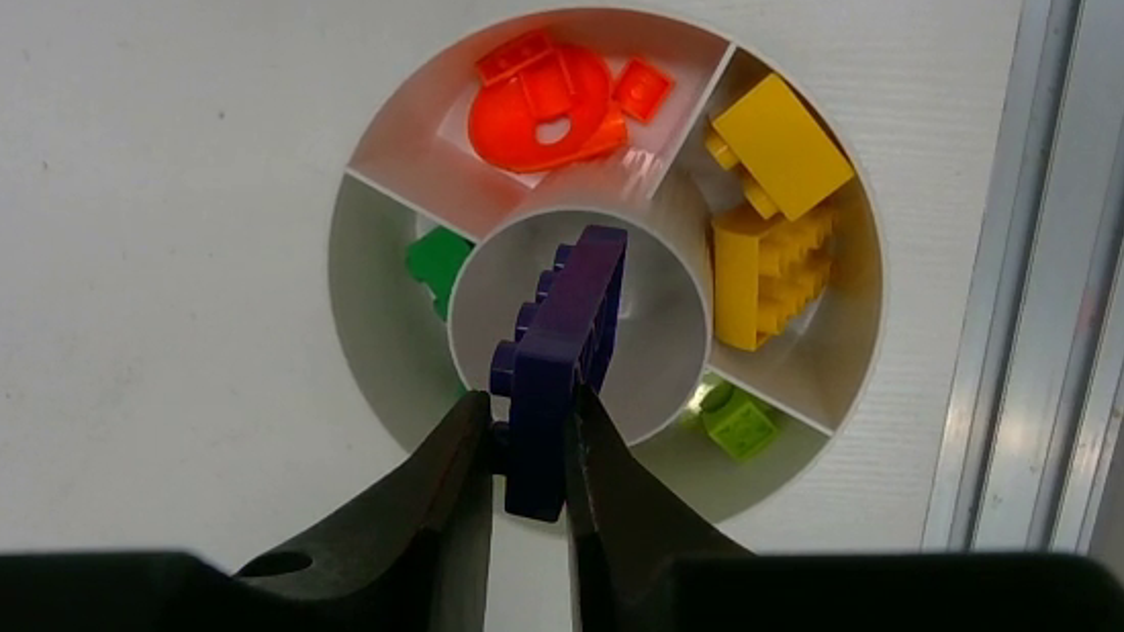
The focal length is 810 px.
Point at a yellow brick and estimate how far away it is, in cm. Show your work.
Position in the image: (767, 131)
Edge pixels: (737, 103), (817, 204)
Span in the image = √((817 - 737)² + (204 - 103)²) = 129 px
Real span ≈ 3.1 cm
Depth = focal length · real span / span in the image = 810 · 3.1 / 129 = 19.5 cm
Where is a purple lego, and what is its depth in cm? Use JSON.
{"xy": [563, 346], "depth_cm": 13.4}
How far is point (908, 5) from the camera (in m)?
0.261
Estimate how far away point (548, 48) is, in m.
0.244
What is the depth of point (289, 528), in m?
0.373
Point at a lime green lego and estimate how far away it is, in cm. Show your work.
Position in the image: (740, 426)
Edge pixels: (710, 394), (763, 448)
Span in the image = √((763 - 710)² + (448 - 394)²) = 76 px
Real span ≈ 2.2 cm
Depth = focal length · real span / span in the image = 810 · 2.2 / 76 = 23.4 cm
